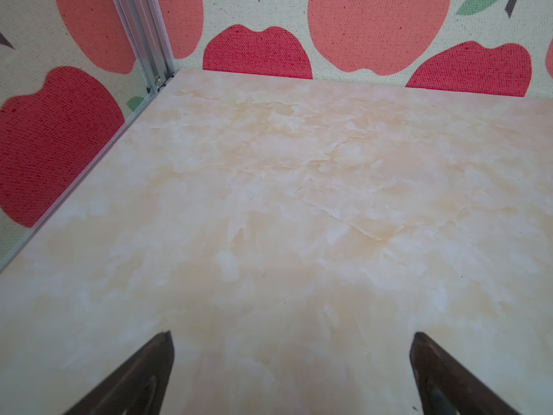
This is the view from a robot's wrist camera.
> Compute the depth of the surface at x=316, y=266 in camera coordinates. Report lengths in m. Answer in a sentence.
The surface at x=316, y=266 lies at roughly 0.182 meters from the camera.
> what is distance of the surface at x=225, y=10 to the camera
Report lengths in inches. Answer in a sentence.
The z-distance from the camera to the surface at x=225, y=10 is 14.0 inches.
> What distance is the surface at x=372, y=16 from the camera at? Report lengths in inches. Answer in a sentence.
The surface at x=372, y=16 is at a depth of 13.1 inches.
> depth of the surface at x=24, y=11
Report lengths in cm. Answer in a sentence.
From the lens, the surface at x=24, y=11 is about 23.9 centimeters away.
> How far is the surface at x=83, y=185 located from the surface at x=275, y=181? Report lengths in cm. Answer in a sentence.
The distance from the surface at x=83, y=185 to the surface at x=275, y=181 is 17.6 centimeters.
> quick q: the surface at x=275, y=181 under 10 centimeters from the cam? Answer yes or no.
no
